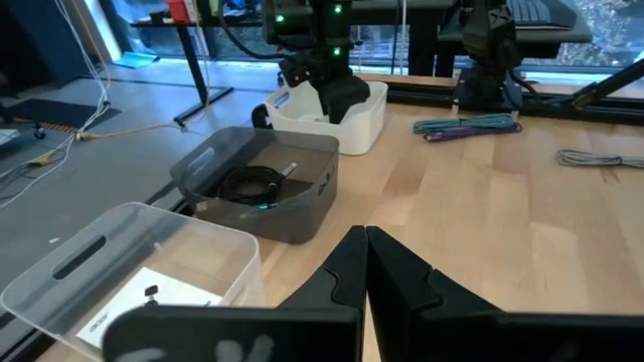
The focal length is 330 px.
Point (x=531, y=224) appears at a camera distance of forty centimetres.
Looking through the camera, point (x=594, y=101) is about fifty-seven centimetres away.
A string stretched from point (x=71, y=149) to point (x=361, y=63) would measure two hundred fifty-eight centimetres.
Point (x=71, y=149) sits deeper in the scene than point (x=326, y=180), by two hundred nineteen centimetres.
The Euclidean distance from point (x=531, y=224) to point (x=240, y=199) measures thirty-eight centimetres.
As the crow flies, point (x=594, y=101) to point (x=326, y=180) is fifty-two centimetres.
